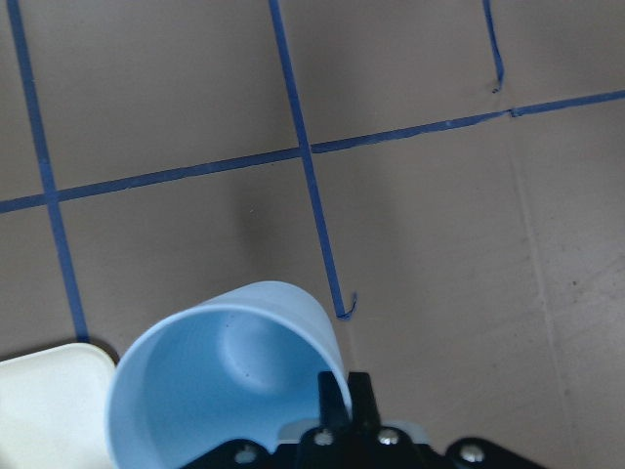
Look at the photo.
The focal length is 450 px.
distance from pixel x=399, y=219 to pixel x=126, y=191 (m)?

I get 0.275 m.

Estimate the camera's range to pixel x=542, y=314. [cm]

Around 52.3 cm.

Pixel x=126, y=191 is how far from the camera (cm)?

Roughly 42.3 cm.

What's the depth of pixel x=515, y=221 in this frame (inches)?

Close to 20.4 in.

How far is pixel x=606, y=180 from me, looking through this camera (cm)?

Pixel x=606, y=180 sits about 55.1 cm away.

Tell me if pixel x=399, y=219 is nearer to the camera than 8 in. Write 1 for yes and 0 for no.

0

